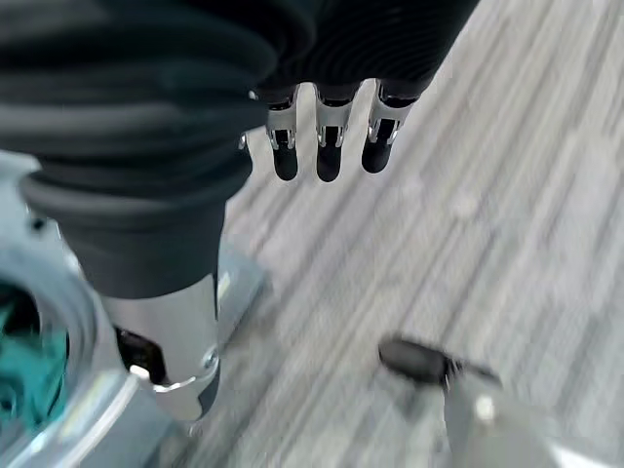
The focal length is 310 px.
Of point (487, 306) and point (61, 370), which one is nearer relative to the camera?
point (61, 370)

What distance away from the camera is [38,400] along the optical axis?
0.32m

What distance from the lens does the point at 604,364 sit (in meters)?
0.50

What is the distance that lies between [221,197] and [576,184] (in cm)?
78.2

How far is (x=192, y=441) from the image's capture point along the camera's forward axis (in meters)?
0.56

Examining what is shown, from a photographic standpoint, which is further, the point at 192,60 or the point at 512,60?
the point at 512,60

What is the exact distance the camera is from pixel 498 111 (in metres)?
0.67

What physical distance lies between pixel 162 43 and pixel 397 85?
0.246 feet

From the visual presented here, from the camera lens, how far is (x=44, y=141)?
4.6cm

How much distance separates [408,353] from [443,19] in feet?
1.77

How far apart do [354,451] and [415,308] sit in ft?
0.88

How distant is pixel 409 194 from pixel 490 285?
0.23 meters

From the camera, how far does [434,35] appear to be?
0.08 meters

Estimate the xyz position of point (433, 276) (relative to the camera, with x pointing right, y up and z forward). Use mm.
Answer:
(259, -52, 588)

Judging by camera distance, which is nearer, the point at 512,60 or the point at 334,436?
the point at 334,436

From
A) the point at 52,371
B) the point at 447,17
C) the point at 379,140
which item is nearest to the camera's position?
the point at 447,17

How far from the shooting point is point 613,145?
0.61m

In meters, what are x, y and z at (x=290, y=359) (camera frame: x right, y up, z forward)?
(-0.014, -0.209, 0.582)

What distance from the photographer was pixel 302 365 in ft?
1.89

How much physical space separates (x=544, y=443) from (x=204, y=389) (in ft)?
0.90

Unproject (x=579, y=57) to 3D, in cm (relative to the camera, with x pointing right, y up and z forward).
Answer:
(64.7, 44.0, 69.3)

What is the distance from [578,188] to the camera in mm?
595

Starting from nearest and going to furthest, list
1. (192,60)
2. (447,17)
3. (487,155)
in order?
(192,60), (447,17), (487,155)
